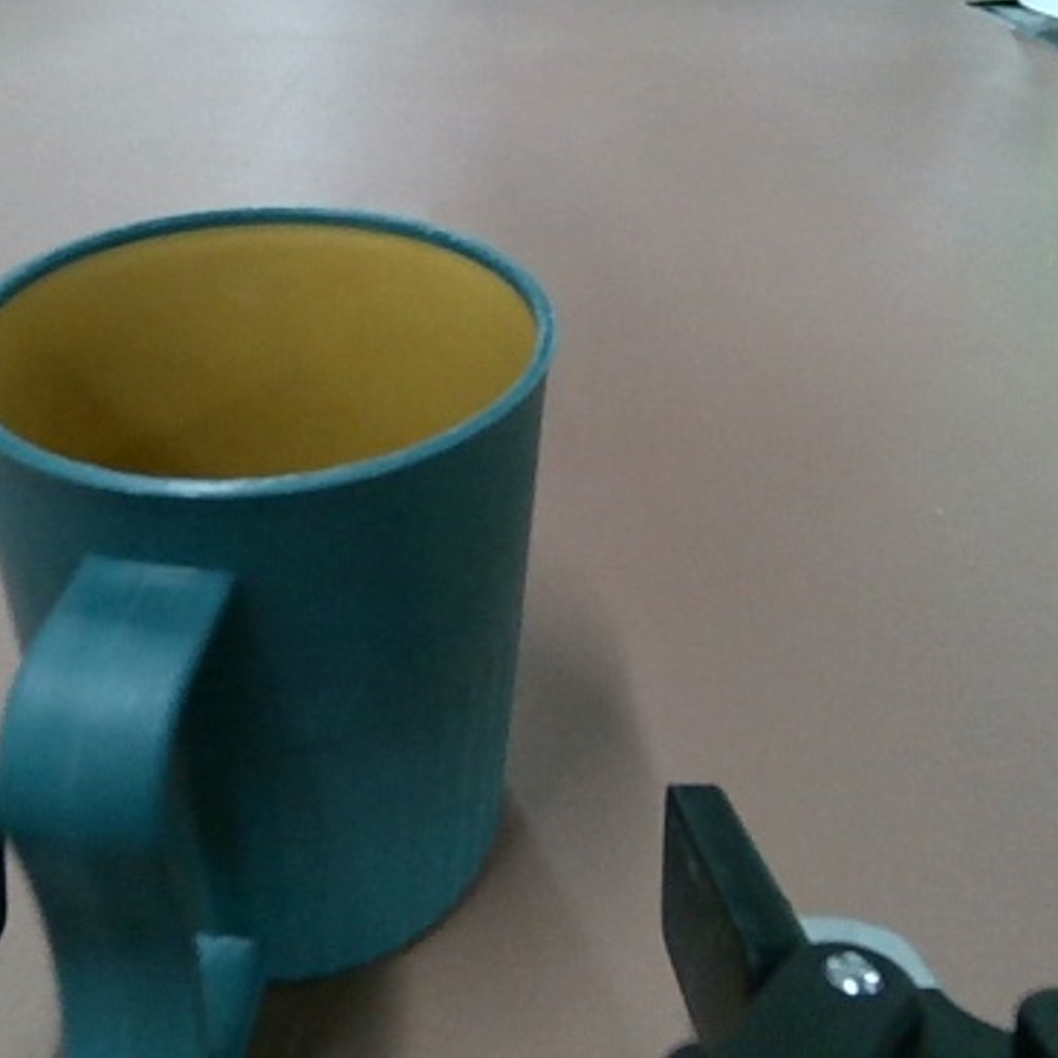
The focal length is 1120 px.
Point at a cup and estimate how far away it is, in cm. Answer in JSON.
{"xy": [255, 423], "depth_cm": 18.8}
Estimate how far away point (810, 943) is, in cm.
11.0
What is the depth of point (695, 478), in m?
0.289
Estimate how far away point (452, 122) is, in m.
0.557
